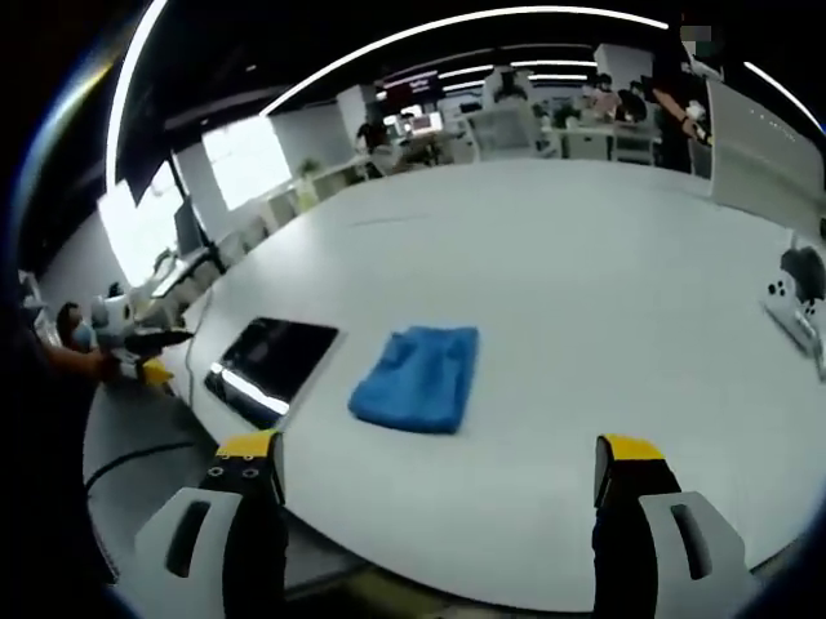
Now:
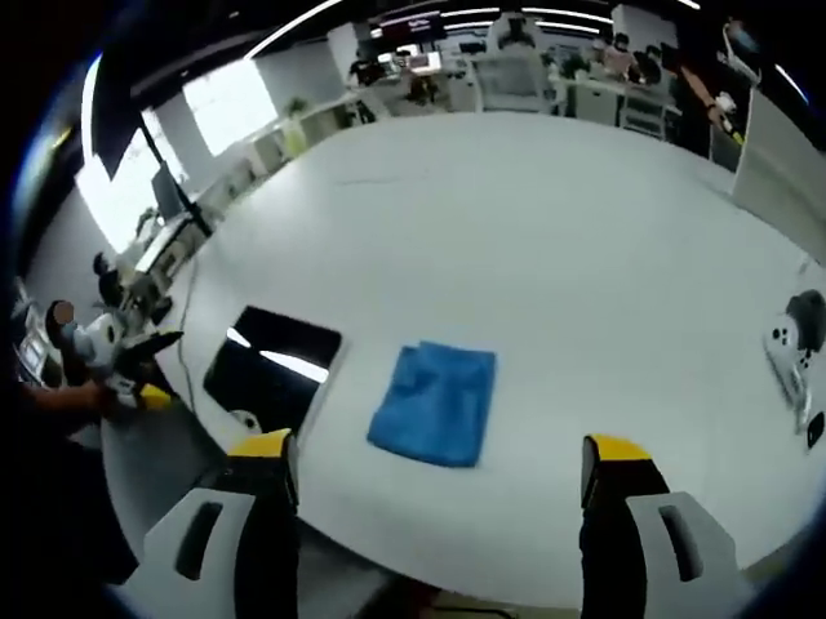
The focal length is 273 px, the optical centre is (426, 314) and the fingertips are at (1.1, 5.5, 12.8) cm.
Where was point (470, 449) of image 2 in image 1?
[451, 415]
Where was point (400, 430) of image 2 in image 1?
[380, 399]
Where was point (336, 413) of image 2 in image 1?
[323, 393]
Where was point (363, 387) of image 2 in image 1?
[351, 369]
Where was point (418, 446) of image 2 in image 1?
[397, 414]
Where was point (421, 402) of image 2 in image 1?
[402, 373]
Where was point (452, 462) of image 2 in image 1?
[431, 428]
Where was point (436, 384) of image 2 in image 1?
[418, 355]
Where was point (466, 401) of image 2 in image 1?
[447, 370]
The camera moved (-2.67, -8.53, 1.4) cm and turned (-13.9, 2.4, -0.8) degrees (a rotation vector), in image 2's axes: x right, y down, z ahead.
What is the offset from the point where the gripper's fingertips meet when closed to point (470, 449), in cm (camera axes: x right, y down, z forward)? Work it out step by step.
Match in image 1: (451, 415)
Lens distortion: too large to triangulate
Depth ≈ 19.7 cm
Right of the camera ≈ 3.5 cm
Down from the camera ≈ 10.8 cm
From the fingertips = (right, down, depth) - fingertips = (3.5, 10.8, 19.7) - (1.1, 5.5, 12.8) = (2.4, 5.3, 6.9) cm
Is that point where the fingertips would close? no
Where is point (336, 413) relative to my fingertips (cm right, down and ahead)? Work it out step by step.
Match in image 1: (323, 393)
Lens distortion: small
Corrected for the turn = (323, 393) rotated by (13.9, -2.4, 0.8) degrees = (313, 324)
Parallax in y = 324 - 413 = -89 px
Pixels from centre = 324 - 314 = 10 px
Depth = (focal length * move down - pixels from centre * move ahead) / parallax = (273 * (-8.53) - 10 * 1.4) / (-89) = (-2328.69 - 14) / (-89) = -2342.69 / (-89) = 26.3 cm
Right of the camera ≈ -9.5 cm
Down from the camera ≈ 10.4 cm
From the fingertips = (right, down, depth) - fingertips = (-9.5, 10.4, 26.3) - (1.1, 5.5, 12.8) = (-10.6, 4.9, 13.5) cm
Is that point where the fingertips would close? no
